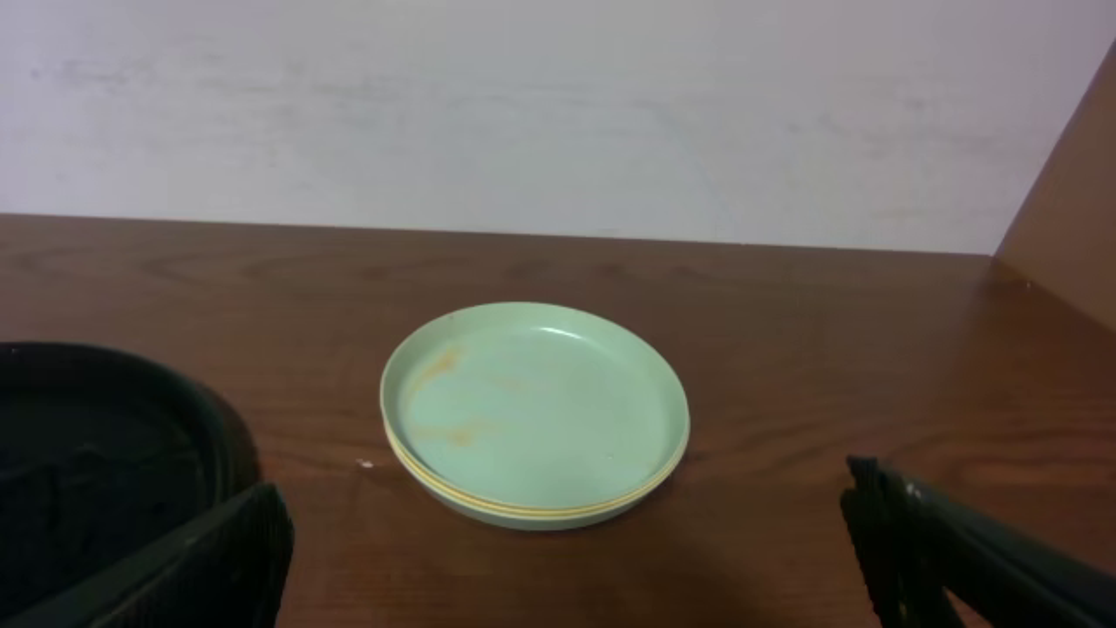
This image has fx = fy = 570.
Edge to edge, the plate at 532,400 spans 0.18 meters.
